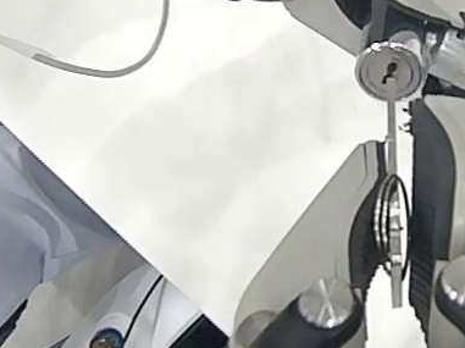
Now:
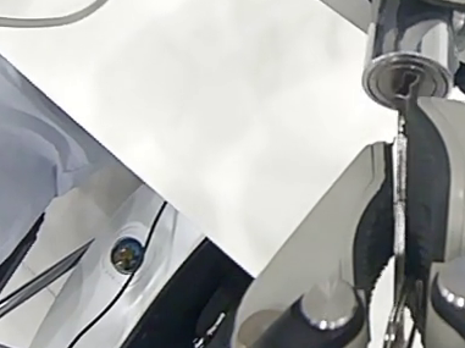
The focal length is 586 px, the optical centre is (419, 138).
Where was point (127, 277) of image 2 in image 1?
out of view
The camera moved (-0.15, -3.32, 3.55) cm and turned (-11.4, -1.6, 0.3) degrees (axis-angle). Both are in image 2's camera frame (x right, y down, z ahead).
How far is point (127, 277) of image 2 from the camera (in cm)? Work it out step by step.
Same point in image 1: out of view, so can't triangulate
Estimated depth ~ 72.9 cm
